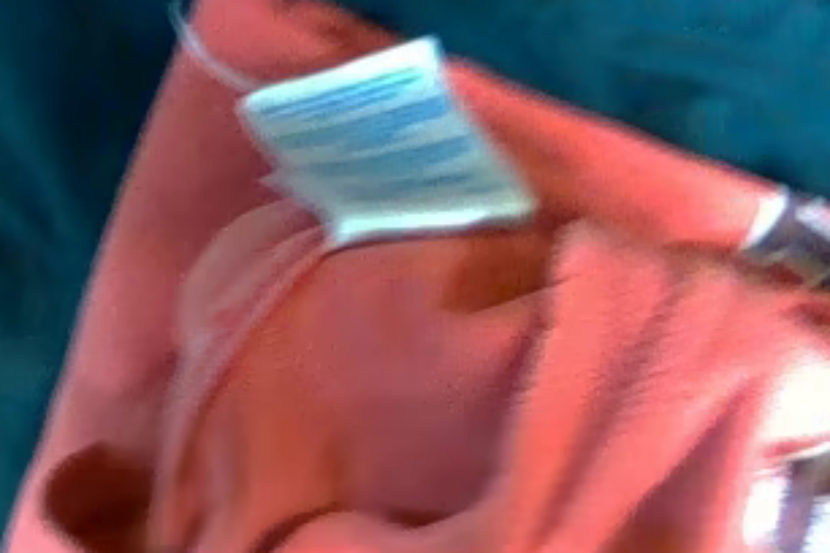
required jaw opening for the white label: 34mm.
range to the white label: 145mm.
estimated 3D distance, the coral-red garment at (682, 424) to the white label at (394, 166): 60mm.
